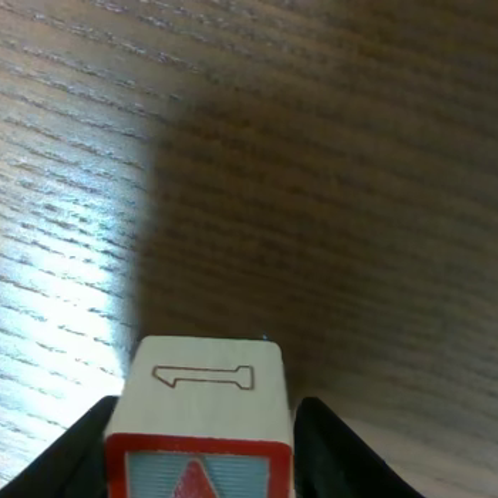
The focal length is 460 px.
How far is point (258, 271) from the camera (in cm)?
9.1
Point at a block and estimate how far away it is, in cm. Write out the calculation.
Location: (198, 431)
Opposite edges: (108, 424), (289, 424)
Apparent span = 289 - 108 = 181 px
True span ≈ 2.9 cm
Depth = focal length * true span / apparent span = 460 * 2.9 / 181 = 7.4 cm
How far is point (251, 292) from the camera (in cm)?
9.3
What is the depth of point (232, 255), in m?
0.091
